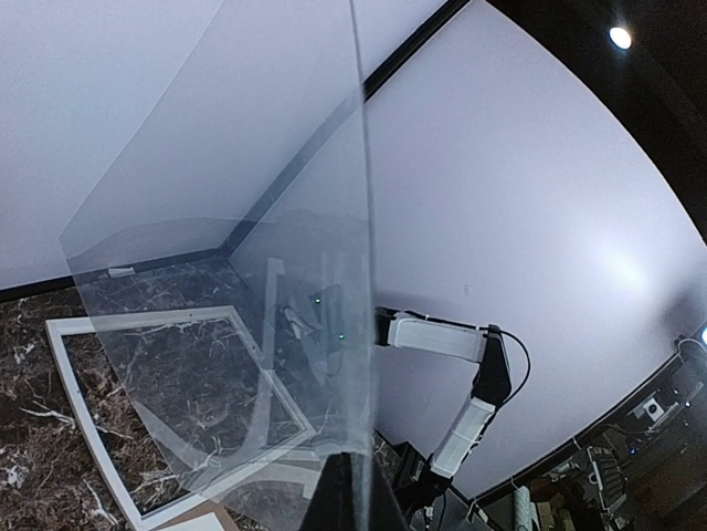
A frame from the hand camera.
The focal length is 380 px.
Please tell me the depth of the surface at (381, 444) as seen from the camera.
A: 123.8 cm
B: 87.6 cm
B
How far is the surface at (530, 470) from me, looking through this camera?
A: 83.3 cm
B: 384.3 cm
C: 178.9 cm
A
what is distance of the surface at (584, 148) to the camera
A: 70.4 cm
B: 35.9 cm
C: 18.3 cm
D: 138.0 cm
A
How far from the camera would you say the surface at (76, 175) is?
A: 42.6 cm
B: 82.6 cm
A
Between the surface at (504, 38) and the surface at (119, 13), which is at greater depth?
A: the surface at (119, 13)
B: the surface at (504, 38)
B
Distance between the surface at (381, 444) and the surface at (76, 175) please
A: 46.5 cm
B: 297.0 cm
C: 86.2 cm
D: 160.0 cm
C
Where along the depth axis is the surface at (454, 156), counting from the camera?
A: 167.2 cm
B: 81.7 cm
B
